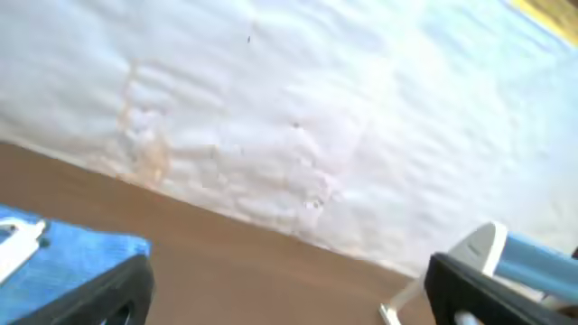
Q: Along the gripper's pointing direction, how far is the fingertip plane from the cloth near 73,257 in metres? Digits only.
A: 0.197
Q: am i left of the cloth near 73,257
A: No
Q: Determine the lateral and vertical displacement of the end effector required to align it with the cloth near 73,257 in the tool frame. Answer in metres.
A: left: 0.288 and down: 0.207
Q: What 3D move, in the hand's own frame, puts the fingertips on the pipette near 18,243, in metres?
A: left: 0.339, down: 0.175 and forward: 0.185
